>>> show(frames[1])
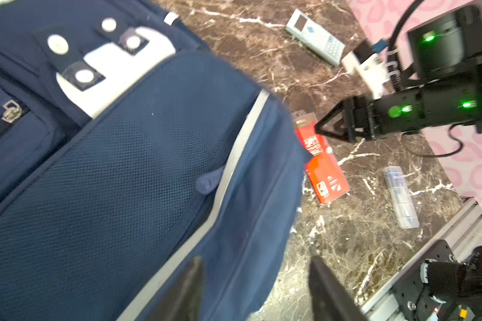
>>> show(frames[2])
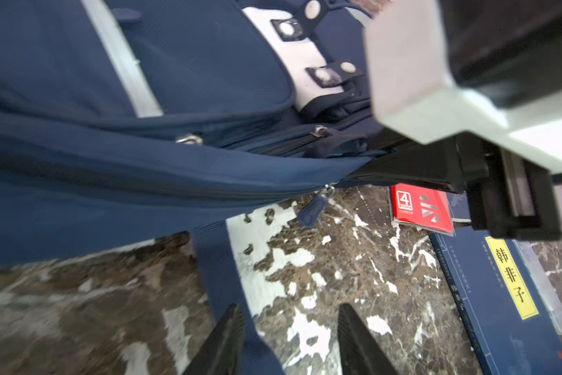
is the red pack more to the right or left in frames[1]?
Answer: right
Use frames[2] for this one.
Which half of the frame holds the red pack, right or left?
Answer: right
